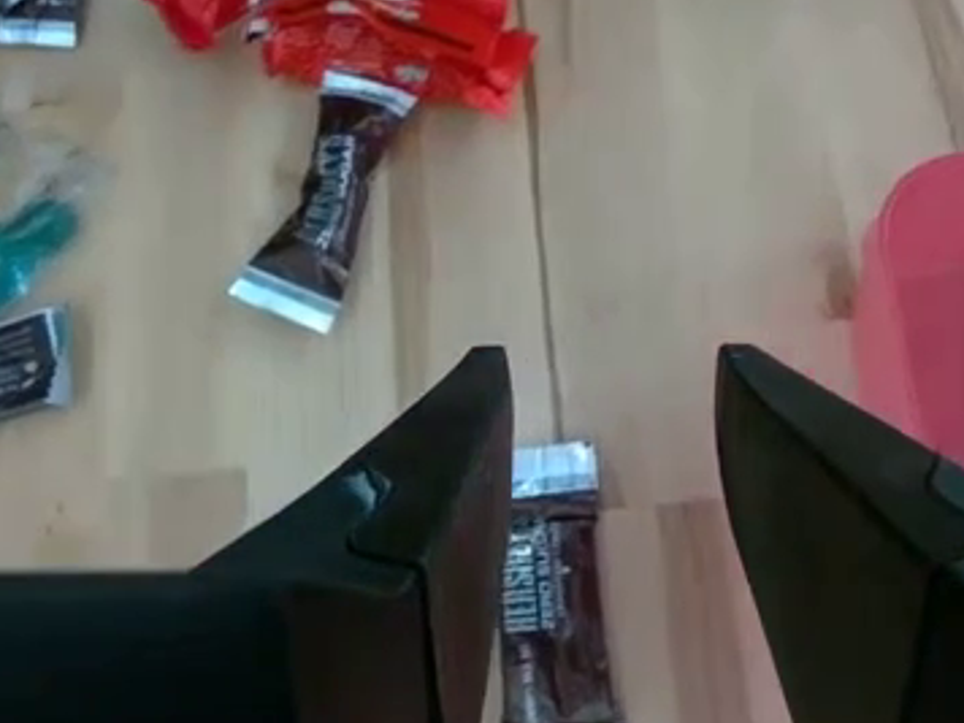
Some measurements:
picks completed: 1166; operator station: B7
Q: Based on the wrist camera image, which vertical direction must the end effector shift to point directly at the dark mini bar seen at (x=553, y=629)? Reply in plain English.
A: That's a move down.
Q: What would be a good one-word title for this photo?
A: Candy
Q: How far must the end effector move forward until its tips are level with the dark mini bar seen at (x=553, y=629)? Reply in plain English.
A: Close to 7.6 centimeters.
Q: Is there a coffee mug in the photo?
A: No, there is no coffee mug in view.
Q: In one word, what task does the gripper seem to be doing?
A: Grasping
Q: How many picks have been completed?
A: 1166 picks
